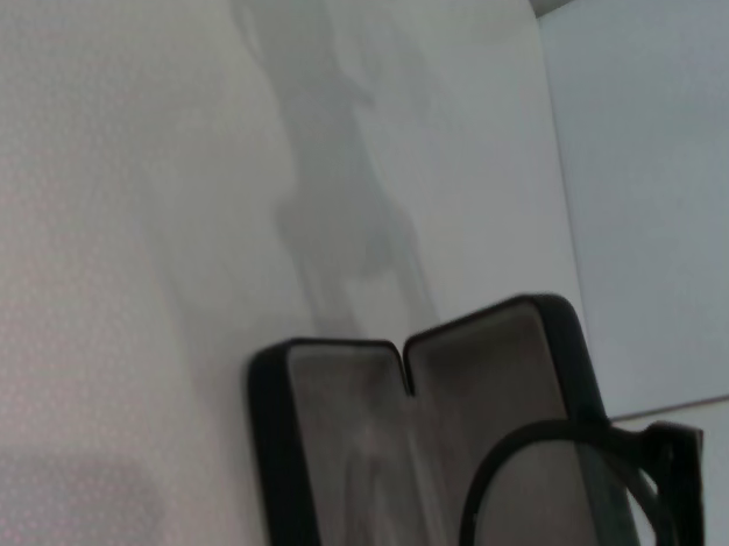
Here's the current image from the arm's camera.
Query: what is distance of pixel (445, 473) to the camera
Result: 0.230 m.
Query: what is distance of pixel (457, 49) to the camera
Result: 0.437 m.
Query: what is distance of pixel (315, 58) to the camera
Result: 0.277 m.
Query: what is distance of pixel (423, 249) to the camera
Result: 0.319 m.
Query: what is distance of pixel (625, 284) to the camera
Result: 0.495 m.
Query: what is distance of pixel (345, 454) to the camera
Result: 0.200 m.
